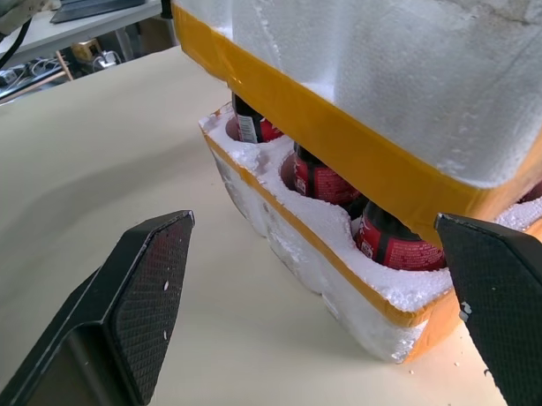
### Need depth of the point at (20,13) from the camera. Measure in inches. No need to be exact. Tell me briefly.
Depth: 12 inches.

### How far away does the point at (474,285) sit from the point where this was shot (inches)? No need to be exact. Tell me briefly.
Roughly 3 inches from the viewpoint.

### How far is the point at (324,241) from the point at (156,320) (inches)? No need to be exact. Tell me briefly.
About 5 inches.

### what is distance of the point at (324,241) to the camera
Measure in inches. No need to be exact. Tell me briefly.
8 inches or so.

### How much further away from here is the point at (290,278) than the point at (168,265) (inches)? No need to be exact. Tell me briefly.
Around 8 inches, I think.

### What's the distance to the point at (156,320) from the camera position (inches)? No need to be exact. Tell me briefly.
About 3 inches.

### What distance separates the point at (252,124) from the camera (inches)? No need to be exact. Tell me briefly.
Around 10 inches.

